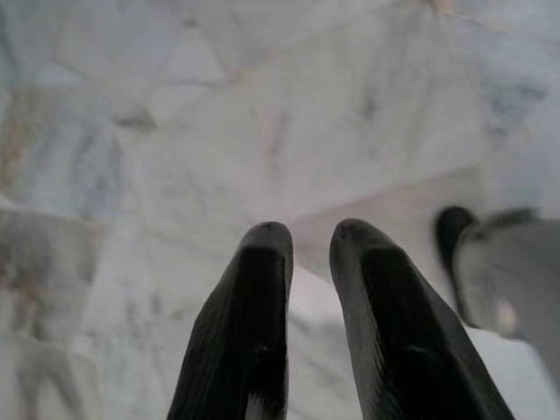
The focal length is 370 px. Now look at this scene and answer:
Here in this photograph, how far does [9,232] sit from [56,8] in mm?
593

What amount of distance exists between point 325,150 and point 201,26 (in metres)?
0.414

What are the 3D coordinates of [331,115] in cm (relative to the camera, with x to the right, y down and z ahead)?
(9.7, -17.8, 69.0)

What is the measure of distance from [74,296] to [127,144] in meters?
0.401

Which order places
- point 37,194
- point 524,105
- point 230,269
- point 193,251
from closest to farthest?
1. point 230,269
2. point 524,105
3. point 193,251
4. point 37,194

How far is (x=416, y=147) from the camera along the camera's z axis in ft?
2.095

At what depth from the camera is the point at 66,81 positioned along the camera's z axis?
91.4 centimetres

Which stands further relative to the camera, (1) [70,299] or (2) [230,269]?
(1) [70,299]

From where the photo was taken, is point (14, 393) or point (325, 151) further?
point (14, 393)

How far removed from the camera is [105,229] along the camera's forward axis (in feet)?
2.895

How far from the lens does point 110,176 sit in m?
0.876

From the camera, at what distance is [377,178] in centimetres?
66.0

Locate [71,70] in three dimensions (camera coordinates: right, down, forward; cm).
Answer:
(-51.6, -34.5, 90.8)

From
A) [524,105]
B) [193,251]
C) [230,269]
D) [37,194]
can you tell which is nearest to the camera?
[230,269]

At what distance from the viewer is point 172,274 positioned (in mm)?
829

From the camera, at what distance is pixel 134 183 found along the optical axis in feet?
2.813

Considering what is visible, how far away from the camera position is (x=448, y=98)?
0.622 meters

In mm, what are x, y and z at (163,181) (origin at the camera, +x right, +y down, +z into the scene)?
(-264, -64, 837)

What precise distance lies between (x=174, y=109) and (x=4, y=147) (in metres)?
0.527

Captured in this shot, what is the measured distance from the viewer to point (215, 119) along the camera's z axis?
0.801m

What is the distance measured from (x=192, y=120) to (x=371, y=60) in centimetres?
40.1

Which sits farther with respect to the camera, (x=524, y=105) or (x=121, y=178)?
(x=121, y=178)

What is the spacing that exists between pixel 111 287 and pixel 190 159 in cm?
36.6
